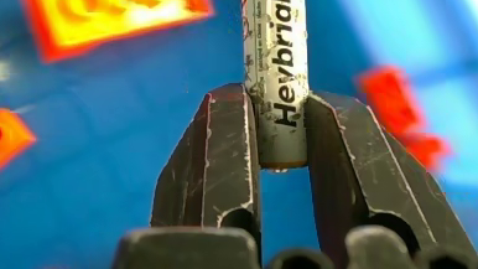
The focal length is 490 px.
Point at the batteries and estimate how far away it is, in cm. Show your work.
Pixel: (273, 32)
Endpoints: (244, 57), (306, 54)
Span in pixels = √((306 - 244)² + (57 - 54)²) = 62 px
Physical span ≈ 1.4 cm
Depth = focal length × physical span / span in pixels = 490 × 1.4 / 62 = 11.1 cm
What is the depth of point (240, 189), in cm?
6.8
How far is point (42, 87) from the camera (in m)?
0.18
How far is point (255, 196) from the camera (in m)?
0.07
